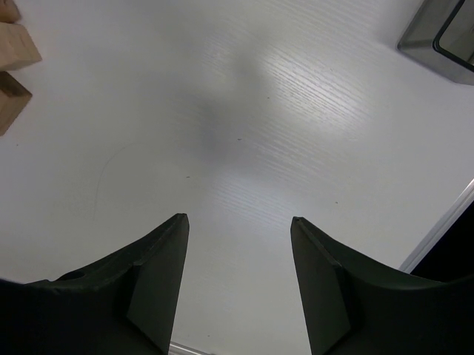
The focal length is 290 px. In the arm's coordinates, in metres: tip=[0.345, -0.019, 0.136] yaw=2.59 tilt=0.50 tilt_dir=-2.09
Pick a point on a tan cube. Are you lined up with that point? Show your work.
Tan cube: at (15, 96)
Going straight down, the gripper lands at: (240, 148)
Offset right in the image ≈ -0.206 m
Offset up in the image ≈ 0.054 m
Image right, in the arm's axes = (cos(yaw), sin(yaw)) = (cos(2.59), sin(2.59)) = (-0.852, 0.524)
Image up, in the arm's axes = (-sin(yaw), cos(yaw)) = (-0.524, -0.852)
Move = offset right × image right + offset up × image up = -0.206 × (-0.852, 0.524) + 0.054 × (-0.524, -0.852) = (0.147, -0.154) m
Goal = tip + move = (0.345, -0.019) + (0.147, -0.154) = (0.492, -0.173) m
Distance to move = √(0.147² + (-0.154)²) = 0.213 m
Lined up (within 0.02 m)? 0.213 ≥ 0.02, so no
